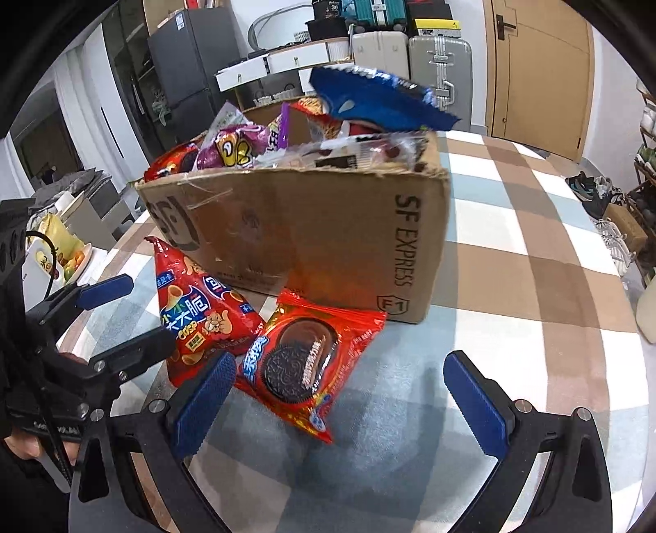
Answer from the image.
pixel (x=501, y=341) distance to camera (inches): 5.1
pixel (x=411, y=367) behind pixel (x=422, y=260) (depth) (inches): 1.3
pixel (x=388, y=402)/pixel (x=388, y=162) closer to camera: pixel (x=388, y=162)
